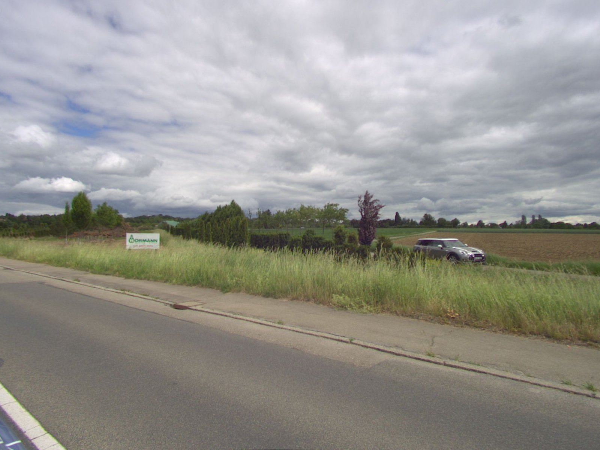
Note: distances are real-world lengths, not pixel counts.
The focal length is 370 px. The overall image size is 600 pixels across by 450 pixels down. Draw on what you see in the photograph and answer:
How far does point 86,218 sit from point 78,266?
2193 cm

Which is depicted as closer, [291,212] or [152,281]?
[152,281]

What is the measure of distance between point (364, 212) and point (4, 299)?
19.4 meters

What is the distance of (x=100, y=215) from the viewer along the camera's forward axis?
50645 mm

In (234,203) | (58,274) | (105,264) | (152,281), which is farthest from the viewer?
(234,203)

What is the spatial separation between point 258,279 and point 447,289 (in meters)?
4.55

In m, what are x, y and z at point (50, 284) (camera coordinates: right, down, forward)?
(-7.78, 1.79, 11.28)

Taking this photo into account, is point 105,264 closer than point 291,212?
Yes

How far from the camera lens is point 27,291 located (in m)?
9.66

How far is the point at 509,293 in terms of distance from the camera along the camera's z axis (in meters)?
6.52

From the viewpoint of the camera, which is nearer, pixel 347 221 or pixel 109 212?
pixel 347 221

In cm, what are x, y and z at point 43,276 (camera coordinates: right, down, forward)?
(-936, 181, 1318)

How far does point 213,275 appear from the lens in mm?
10282

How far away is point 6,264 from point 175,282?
42.6 feet

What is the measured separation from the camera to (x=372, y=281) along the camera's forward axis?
25.6 ft

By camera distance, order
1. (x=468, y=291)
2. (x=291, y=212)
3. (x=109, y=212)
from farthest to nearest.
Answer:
(x=109, y=212), (x=291, y=212), (x=468, y=291)

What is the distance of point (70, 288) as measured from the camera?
1021cm

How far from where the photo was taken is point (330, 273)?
8555 mm

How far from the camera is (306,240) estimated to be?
22.1 m

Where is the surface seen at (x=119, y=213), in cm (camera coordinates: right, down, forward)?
(-3213, -202, 6500)

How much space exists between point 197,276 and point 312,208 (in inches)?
825

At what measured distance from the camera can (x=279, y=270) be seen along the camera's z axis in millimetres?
9297

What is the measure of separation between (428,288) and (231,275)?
16.2ft
